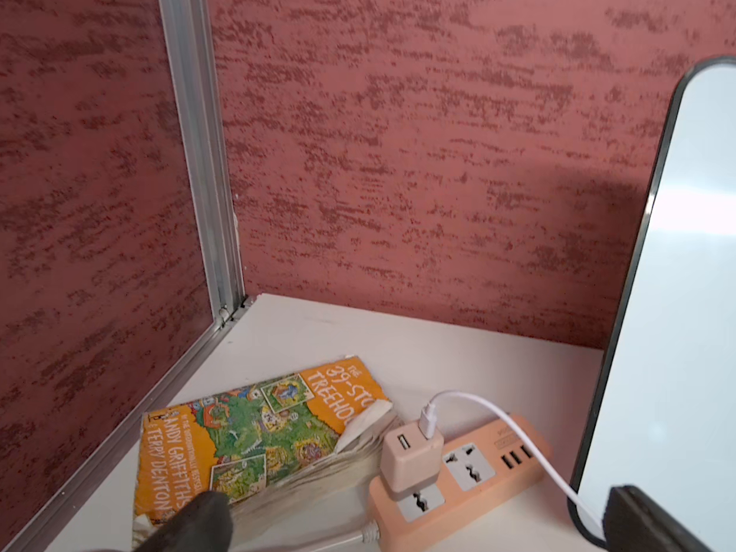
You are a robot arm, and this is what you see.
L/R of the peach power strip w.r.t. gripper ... right
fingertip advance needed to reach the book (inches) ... 6.5
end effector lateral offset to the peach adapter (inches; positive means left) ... 0.2
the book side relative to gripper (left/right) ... left
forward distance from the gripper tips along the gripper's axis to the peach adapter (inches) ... 5.2
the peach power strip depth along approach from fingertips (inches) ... 6.0
